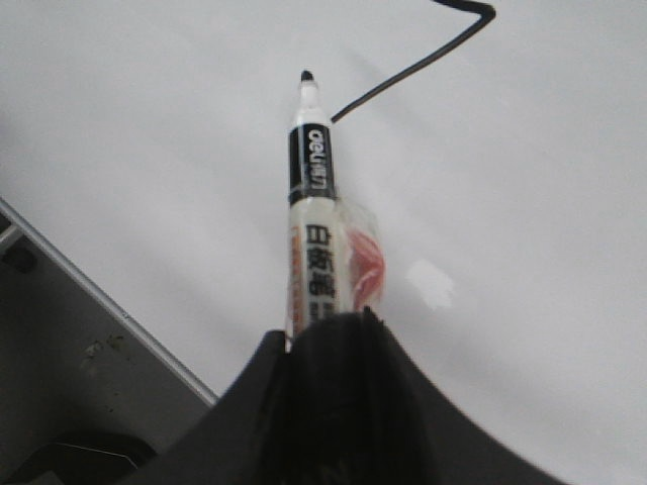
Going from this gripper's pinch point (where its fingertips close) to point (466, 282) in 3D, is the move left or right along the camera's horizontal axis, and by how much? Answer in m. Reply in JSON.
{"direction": "right", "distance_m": 0.069}

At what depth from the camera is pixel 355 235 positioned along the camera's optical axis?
0.206 m

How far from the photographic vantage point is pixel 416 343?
248 mm

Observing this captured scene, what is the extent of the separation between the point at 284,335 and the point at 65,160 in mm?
311

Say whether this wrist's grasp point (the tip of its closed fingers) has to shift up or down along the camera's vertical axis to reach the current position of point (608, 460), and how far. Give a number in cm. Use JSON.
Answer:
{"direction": "down", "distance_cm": 7.2}

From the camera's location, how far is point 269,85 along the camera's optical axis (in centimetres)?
28.7

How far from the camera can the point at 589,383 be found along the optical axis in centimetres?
23.3

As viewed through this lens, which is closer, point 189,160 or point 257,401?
point 257,401

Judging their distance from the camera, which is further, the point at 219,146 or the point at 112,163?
the point at 112,163

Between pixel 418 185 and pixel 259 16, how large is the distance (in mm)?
140

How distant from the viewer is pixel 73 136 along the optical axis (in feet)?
1.130

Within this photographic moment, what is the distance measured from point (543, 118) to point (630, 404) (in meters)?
0.144

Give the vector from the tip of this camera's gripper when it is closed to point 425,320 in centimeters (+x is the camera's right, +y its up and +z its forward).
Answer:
(4.9, -1.3, 13.1)

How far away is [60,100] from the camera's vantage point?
0.337 meters

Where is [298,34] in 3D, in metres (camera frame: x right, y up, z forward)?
(-0.013, 0.113, 0.289)

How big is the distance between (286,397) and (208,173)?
0.752ft

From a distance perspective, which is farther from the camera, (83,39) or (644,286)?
(83,39)

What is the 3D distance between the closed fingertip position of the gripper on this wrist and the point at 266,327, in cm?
21.0

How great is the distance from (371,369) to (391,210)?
166mm

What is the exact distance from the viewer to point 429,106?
267mm

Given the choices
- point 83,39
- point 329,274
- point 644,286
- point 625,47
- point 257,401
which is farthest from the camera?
point 83,39

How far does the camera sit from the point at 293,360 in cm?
9.9

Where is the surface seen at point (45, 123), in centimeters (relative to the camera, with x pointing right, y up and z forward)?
(-19.4, 7.6, 35.4)

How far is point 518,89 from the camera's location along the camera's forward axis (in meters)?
0.270

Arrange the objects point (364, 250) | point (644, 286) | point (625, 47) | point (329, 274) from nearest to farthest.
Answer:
1. point (329, 274)
2. point (364, 250)
3. point (644, 286)
4. point (625, 47)

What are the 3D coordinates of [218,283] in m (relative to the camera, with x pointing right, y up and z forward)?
(-0.067, -0.034, 0.326)

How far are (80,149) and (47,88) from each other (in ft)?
0.146
